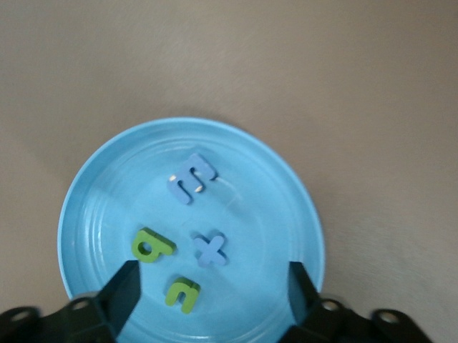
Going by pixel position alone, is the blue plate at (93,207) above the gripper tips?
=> Yes
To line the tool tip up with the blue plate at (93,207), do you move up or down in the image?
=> Up
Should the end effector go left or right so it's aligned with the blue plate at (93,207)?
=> Left
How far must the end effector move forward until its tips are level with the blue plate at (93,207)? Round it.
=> 6 centimeters
